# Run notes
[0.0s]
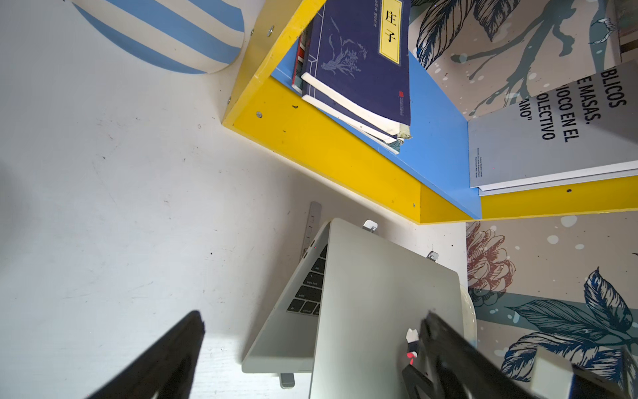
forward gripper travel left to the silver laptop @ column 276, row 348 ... 4.1 inches
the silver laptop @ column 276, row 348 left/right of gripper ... Left
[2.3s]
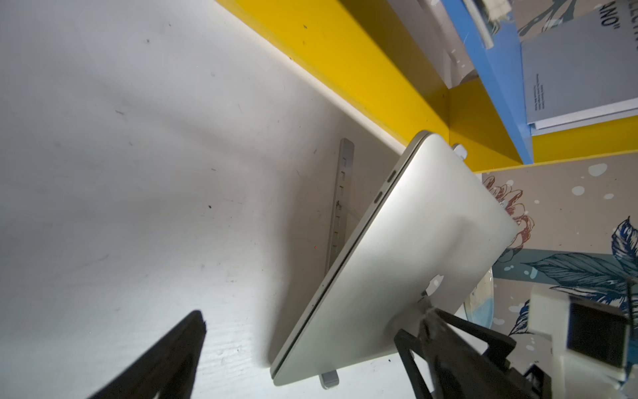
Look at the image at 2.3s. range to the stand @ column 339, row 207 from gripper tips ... 7.0 inches
